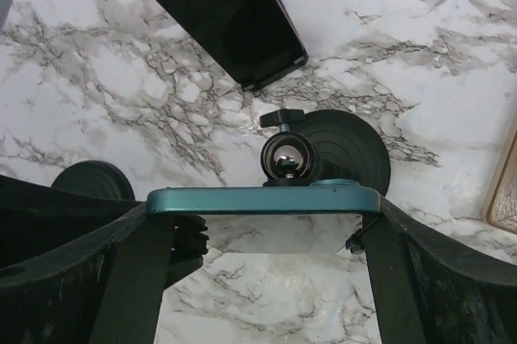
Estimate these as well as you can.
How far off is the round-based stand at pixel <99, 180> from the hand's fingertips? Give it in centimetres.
32.5 cm
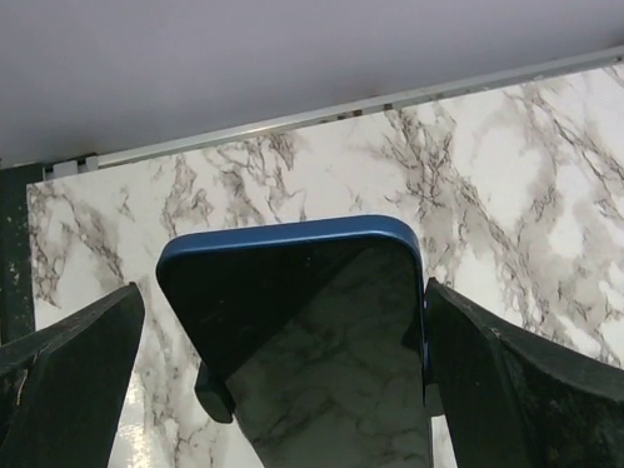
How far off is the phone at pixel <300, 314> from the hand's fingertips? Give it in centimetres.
1.4 cm
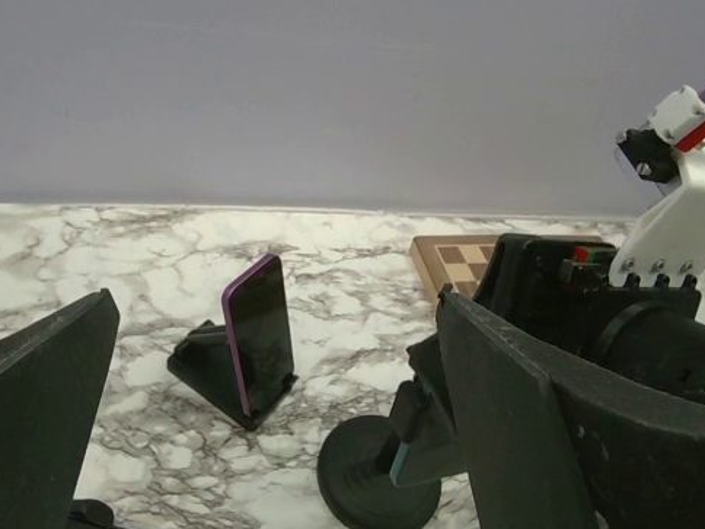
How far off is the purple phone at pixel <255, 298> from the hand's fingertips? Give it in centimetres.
33.2 cm
